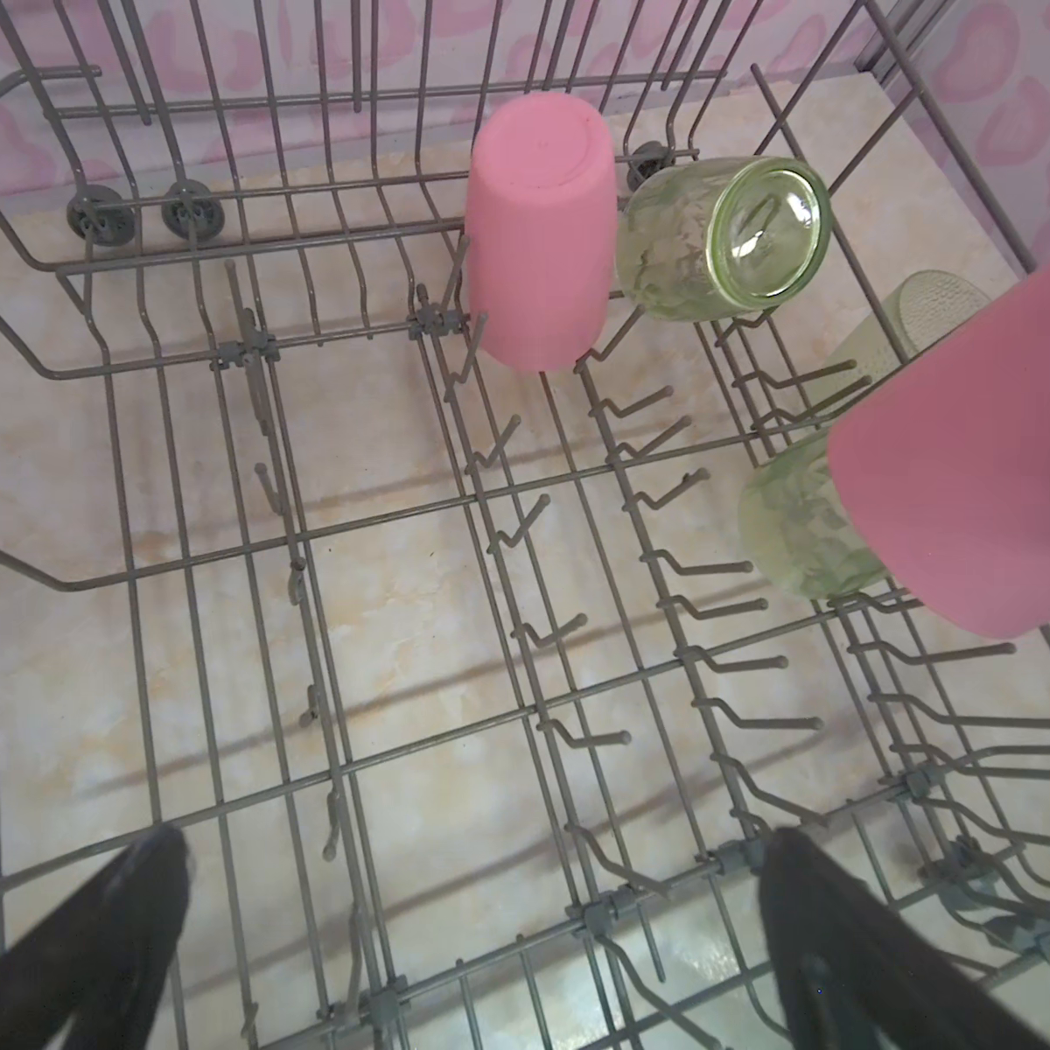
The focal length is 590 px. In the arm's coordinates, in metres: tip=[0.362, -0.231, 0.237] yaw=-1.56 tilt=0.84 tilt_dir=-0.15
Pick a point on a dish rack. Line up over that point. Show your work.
Dish rack: pixel (1028, 913)
Where the gripper would land: (384, 797)
Error right in the image ≈ 0.292 m
Error up in the image ≈ -0.047 m
Image right, in the arm's axes = (cos(yaw), sin(yaw)) = (cos(-1.56), sin(-1.56)) = (0.011, -1.000)
Image up, in the arm's axes = (-sin(yaw), cos(yaw)) = (1.000, 0.011)
Move = error right × image right + error up × image up = 0.292 × (0.011, -1.000) + (-0.047) × (1.000, 0.011) = (-0.044, -0.293) m
Target = tip + move = (0.362, -0.231) + (-0.044, -0.293) = (0.318, -0.524) m
Distance to move = √((-0.044)² + (-0.293)²) = 0.296 m
Lined up before moving (within 0.02 m)? 0.296 ≥ 0.02, so no
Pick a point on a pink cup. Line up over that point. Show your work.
Pink cup: pixel (544, 169)
Where the gripper would land: (384, 797)
Error right in the image ≈ 0.046 m
Error up in the image ≈ 0.229 m
Image right, in the arm's axes = (cos(yaw), sin(yaw)) = (cos(-1.56), sin(-1.56)) = (0.011, -1.000)
Image up, in the arm's axes = (-sin(yaw), cos(yaw)) = (1.000, 0.011)
Move = error right × image right + error up × image up = 0.046 × (0.011, -1.000) + 0.229 × (1.000, 0.011) = (0.230, -0.043) m
Target = tip + move = (0.362, -0.231) + (0.230, -0.043) = (0.592, -0.274) m
Distance to move = √(0.230² + (-0.043)²) = 0.234 m
Lined up before moving (within 0.02 m)? 0.234 ≥ 0.02, so no
